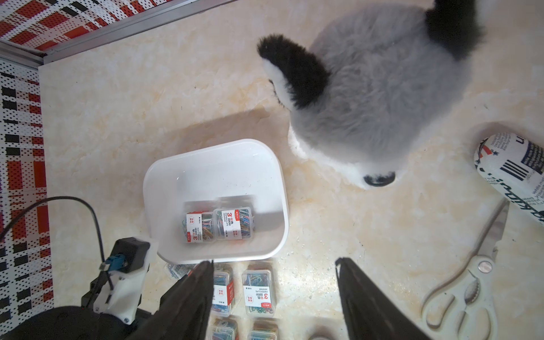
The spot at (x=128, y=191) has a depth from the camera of 423 millimetres.
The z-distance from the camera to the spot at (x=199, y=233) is 342 millimetres.
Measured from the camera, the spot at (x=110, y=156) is 436 millimetres away.
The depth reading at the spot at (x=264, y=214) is 337 millimetres.
